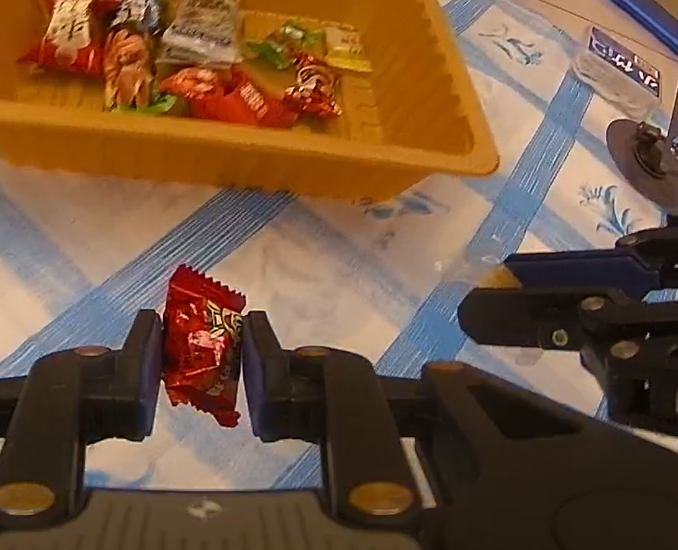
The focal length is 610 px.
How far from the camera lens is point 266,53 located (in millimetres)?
360

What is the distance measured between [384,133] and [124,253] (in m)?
0.173

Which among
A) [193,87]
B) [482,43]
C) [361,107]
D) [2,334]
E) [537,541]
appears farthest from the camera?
[482,43]

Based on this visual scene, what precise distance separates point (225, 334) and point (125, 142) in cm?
14.8

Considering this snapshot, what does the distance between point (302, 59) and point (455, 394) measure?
0.313 metres

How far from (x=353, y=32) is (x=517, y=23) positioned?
19.3 cm

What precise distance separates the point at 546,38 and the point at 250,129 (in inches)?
14.30

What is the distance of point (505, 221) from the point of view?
1.183 feet

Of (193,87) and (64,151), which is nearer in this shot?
(64,151)

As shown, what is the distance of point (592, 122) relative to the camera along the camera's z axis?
0.447 meters

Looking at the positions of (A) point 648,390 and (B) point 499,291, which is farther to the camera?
(B) point 499,291

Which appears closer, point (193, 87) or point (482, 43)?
point (193, 87)

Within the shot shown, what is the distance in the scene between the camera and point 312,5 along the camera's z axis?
399 millimetres

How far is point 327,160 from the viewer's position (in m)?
0.260

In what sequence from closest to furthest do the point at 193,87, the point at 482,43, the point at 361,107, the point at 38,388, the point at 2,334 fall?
the point at 38,388 → the point at 2,334 → the point at 193,87 → the point at 361,107 → the point at 482,43

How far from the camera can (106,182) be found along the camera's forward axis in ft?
0.955

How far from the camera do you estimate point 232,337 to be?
0.493 feet

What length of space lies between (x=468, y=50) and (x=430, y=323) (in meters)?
0.243

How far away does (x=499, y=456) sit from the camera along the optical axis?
0.075 metres

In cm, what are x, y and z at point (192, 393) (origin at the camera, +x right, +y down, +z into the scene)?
(-3.4, 2.9, 14.4)

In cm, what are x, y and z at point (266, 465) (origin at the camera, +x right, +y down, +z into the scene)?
(-2.7, 8.1, 24.8)

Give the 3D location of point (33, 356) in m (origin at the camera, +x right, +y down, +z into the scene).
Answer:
(-0.127, 0.039, 0.237)

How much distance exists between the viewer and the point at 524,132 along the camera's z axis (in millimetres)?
412
